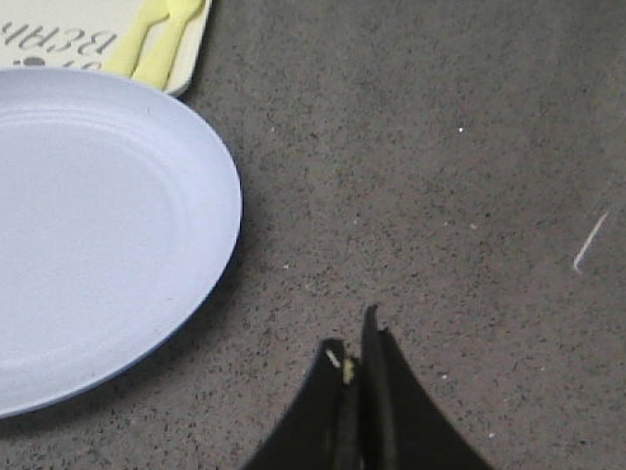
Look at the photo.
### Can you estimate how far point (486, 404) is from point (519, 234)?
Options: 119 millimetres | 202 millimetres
119 millimetres

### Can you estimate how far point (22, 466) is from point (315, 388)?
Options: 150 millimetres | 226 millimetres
226 millimetres

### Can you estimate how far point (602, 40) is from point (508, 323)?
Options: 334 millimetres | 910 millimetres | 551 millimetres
334 millimetres

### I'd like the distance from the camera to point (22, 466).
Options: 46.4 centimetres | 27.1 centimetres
27.1 centimetres

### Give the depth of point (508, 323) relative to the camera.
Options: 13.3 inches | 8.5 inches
13.3 inches

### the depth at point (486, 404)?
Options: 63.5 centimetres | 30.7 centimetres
30.7 centimetres

